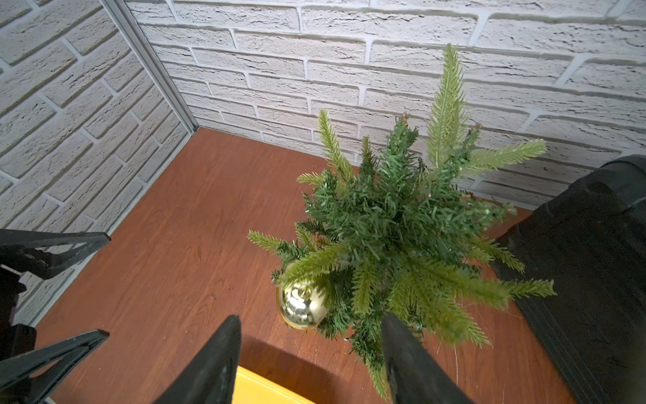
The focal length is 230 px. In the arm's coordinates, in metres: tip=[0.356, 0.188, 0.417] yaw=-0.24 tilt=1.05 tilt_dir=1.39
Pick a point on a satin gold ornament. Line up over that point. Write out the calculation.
Satin gold ornament: at (301, 309)
Going straight down, the gripper lands at: (335, 351)
Offset right in the picture ≈ -0.025 m
Offset up in the picture ≈ 0.026 m
Picture right, in the arm's axes = (cos(yaw), sin(yaw)) = (cos(-0.24), sin(-0.24)) = (0.971, -0.238)
Picture up, in the arm's axes = (-sin(yaw), cos(yaw)) = (0.238, 0.971)
Move = offset right * picture right + offset up * picture up = -0.025 * (0.971, -0.238) + 0.026 * (0.238, 0.971) = (-0.018, 0.031) m
Goal = tip + move = (0.356, 0.188) + (-0.018, 0.031) = (0.338, 0.219) m
Length of the move = sqrt((-0.018)^2 + 0.031^2) = 0.036 m
Already lined up (within 0.02 m)? 0.036 >= 0.02, so no
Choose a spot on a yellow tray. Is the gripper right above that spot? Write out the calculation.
Yellow tray: at (254, 390)
Going straight down, the gripper lands at: (335, 351)
Offset right in the picture ≈ -0.150 m
Offset up in the picture ≈ -0.058 m
Picture right, in the arm's axes = (cos(yaw), sin(yaw)) = (cos(-0.24), sin(-0.24)) = (0.971, -0.238)
Picture up, in the arm's axes = (-sin(yaw), cos(yaw)) = (0.238, 0.971)
Move = offset right * picture right + offset up * picture up = -0.150 * (0.971, -0.238) + (-0.058) * (0.238, 0.971) = (-0.159, -0.021) m
Goal = tip + move = (0.356, 0.188) + (-0.159, -0.021) = (0.197, 0.167) m
Length of the move = sqrt((-0.159)^2 + (-0.021)^2) = 0.160 m
Lined up (within 0.02 m)? 0.160 >= 0.02, so no
